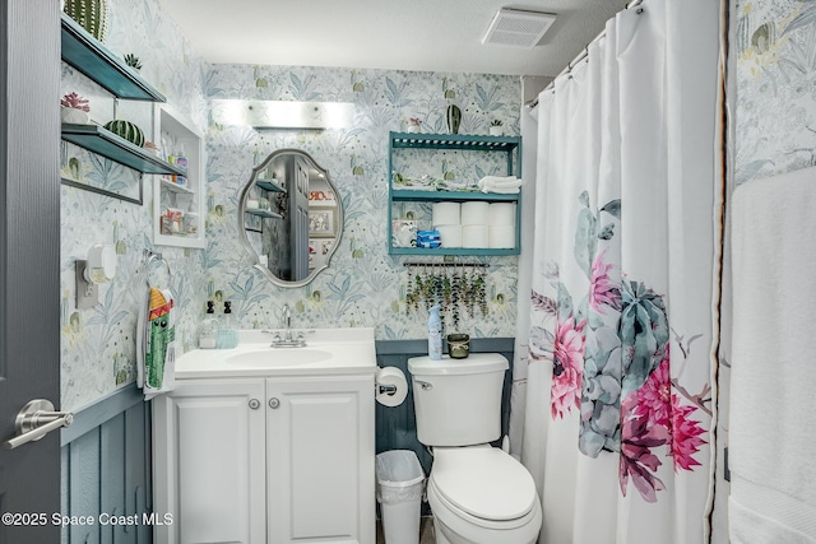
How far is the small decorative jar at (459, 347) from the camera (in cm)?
215.6
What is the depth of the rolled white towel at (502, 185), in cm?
219.3
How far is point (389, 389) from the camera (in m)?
1.921
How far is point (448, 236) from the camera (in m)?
2.244
